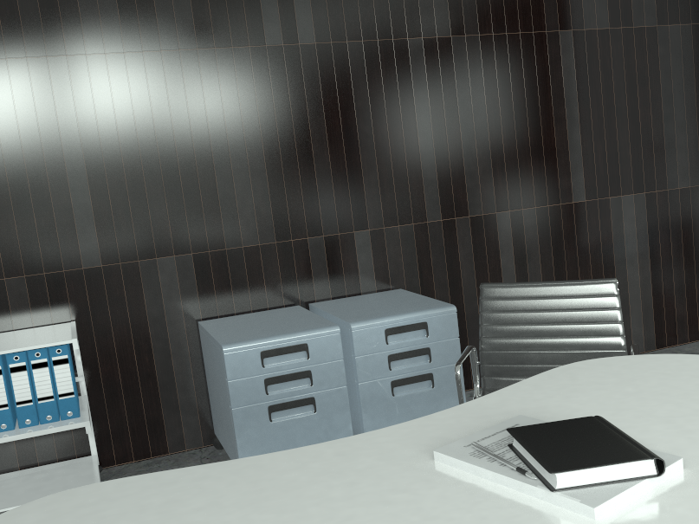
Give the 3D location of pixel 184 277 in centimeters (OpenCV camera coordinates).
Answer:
(-73, 7, 336)

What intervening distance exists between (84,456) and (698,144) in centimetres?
355

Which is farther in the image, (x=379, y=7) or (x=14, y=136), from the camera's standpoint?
(x=379, y=7)

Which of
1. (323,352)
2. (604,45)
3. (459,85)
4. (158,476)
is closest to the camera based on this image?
(158,476)

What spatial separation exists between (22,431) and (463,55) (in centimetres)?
258

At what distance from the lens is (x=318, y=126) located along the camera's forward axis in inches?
138

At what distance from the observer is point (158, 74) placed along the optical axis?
3.24 meters

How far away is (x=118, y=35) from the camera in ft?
10.4

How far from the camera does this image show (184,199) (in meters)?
3.32

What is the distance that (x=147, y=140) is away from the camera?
128 inches

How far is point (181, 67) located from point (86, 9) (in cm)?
44

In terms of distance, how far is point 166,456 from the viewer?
3430mm

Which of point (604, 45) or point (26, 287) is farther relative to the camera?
point (604, 45)

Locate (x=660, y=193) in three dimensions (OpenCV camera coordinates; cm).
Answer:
(169, -37, 422)

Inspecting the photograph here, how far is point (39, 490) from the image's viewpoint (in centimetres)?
298

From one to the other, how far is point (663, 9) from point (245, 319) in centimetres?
278

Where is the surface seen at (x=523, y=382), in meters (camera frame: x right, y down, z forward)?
(0.36, 0.25, 1.60)

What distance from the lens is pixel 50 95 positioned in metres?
3.09

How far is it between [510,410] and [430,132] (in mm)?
2436

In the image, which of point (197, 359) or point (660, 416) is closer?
point (660, 416)

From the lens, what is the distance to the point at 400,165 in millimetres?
3664

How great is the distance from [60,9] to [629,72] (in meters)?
2.84

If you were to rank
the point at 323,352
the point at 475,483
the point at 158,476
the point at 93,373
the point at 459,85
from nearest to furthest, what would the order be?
1. the point at 475,483
2. the point at 158,476
3. the point at 323,352
4. the point at 93,373
5. the point at 459,85
